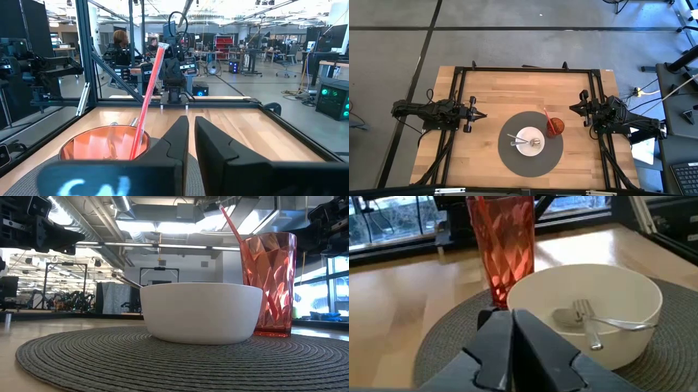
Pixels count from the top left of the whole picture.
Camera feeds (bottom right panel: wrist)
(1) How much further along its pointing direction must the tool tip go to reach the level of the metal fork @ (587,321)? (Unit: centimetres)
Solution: About 23.3 centimetres
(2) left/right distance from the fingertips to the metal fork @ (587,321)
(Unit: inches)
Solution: Right by 4.3 inches
